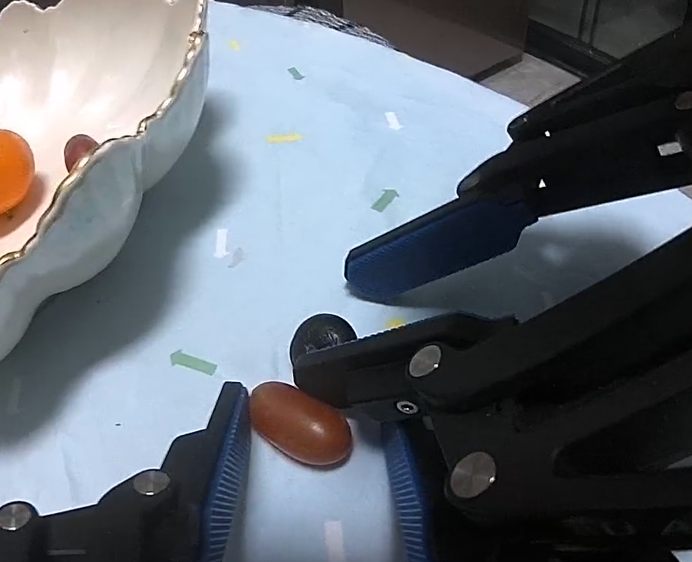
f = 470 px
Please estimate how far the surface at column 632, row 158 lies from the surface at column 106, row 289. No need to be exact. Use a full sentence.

Between the surface at column 632, row 158 and the surface at column 106, row 289, the distance is 0.17 metres.

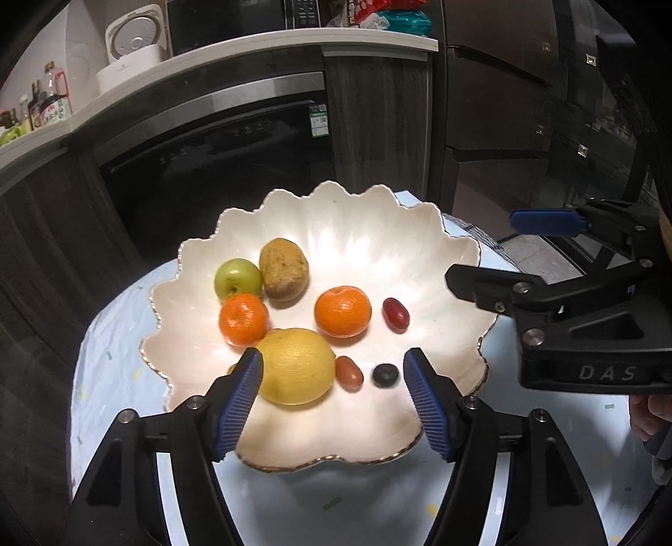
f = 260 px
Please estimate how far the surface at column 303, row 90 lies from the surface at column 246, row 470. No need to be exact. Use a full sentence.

Between the surface at column 303, row 90 and the surface at column 246, row 470, the distance is 0.68 metres.

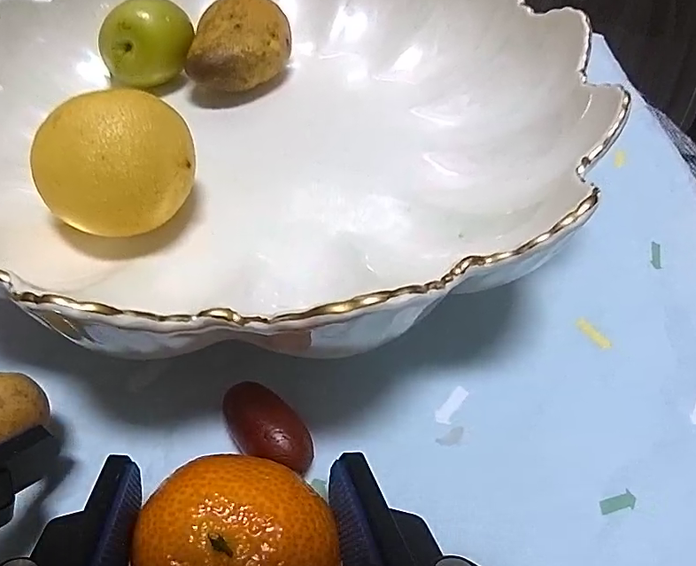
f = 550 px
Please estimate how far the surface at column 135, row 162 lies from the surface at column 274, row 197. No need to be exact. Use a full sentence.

Between the surface at column 135, row 162 and the surface at column 274, row 197, the distance is 0.06 metres.

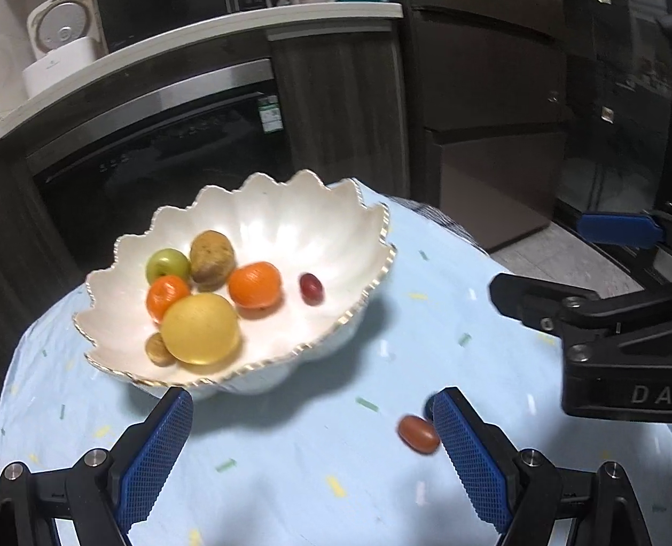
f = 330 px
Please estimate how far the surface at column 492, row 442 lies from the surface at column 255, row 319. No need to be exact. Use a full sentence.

Between the surface at column 492, row 442 and the surface at column 255, row 319, the distance is 0.23 metres.

